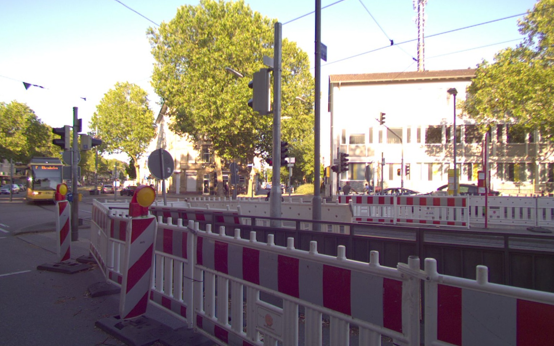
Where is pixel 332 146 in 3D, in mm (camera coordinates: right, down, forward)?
(5925, -2782, 39400)

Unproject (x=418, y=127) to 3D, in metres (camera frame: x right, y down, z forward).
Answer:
(15.80, -4.90, 41.40)

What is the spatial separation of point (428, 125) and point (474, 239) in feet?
98.4

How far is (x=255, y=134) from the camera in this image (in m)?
44.7

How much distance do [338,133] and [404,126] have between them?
6632 millimetres

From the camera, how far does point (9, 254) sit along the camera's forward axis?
7.00m

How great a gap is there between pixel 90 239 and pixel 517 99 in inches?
1187

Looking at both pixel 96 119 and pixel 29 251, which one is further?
pixel 96 119

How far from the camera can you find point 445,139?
37.4 meters

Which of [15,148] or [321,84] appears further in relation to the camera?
[15,148]

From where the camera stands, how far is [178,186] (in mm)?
53296

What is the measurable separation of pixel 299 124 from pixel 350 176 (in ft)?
39.2

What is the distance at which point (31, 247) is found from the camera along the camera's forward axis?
775cm

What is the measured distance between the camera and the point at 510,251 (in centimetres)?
826

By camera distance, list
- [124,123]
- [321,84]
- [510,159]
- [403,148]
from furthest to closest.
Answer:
[124,123] > [510,159] > [403,148] > [321,84]

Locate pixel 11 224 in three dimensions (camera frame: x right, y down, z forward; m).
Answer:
(-9.48, 1.80, 12.18)

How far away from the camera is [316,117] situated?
4515mm

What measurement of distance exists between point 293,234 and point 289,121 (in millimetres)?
33651

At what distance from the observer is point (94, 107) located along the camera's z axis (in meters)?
59.8

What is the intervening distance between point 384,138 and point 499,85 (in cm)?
1223

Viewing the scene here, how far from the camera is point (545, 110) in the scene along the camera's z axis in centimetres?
2578

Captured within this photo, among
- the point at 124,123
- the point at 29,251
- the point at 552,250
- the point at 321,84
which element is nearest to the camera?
the point at 321,84

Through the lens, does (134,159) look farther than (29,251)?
Yes
